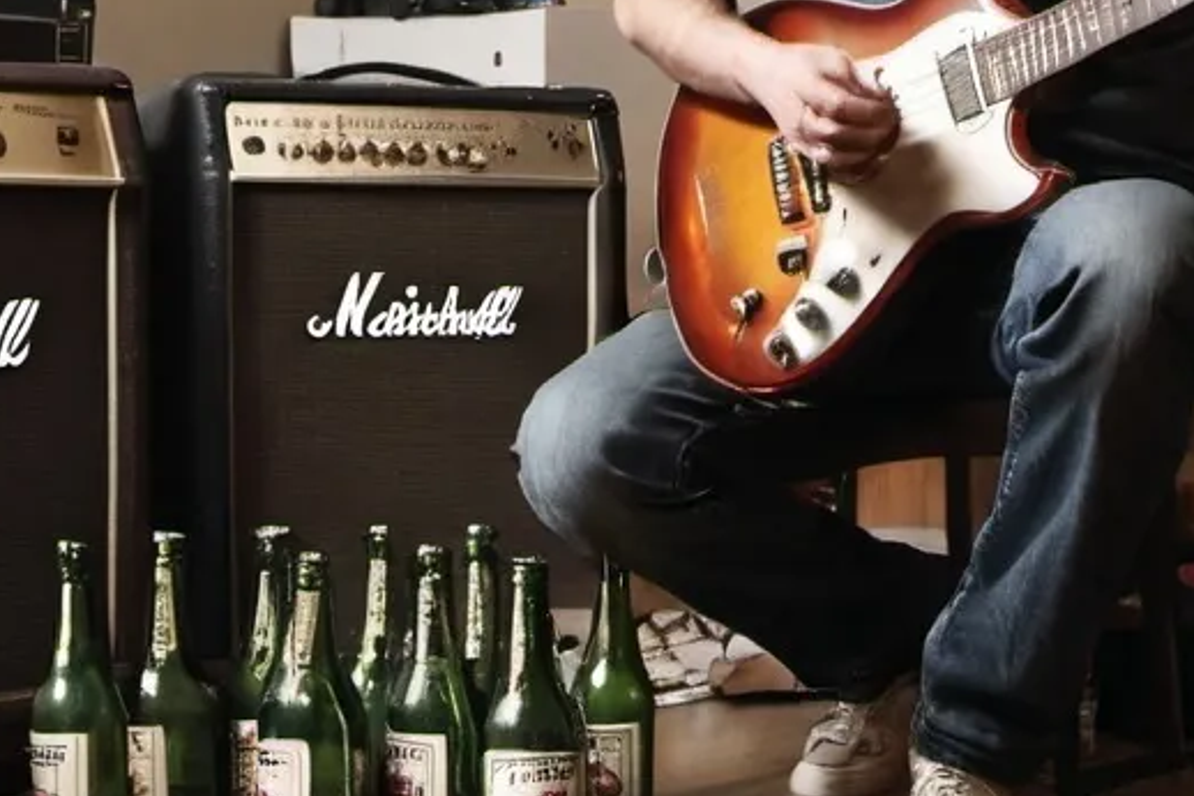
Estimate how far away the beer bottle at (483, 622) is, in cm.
202.3
